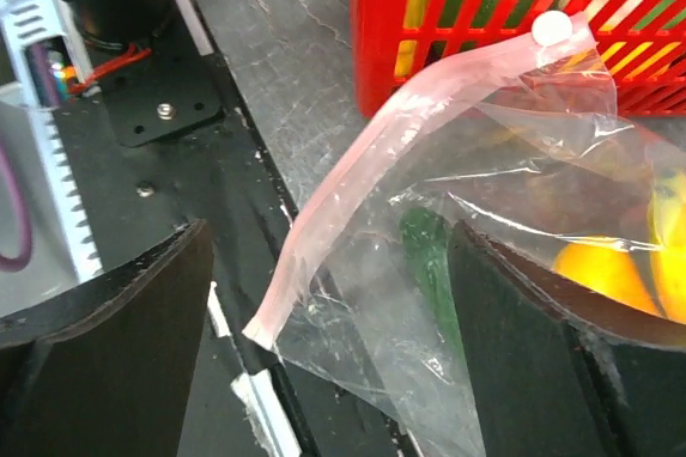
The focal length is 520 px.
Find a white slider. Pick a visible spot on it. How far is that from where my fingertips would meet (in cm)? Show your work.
Where the fingertips would meet: at (329, 230), depth ≈ 15.0 cm
White slider: at (551, 29), depth ≈ 22.0 cm
Ahead = object depth - fingertip depth = 22.0 - 15.0 = 7.0 cm
Right of the fingertips ≈ 9.4 cm
Down from the fingertips ≈ -7.8 cm
Total distance = √(ahead² + right² + down²) = √(7.0² + 9.4² + (-7.8)²) = 14.1 cm
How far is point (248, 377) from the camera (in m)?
0.283
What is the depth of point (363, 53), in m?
0.254
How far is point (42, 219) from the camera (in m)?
0.312
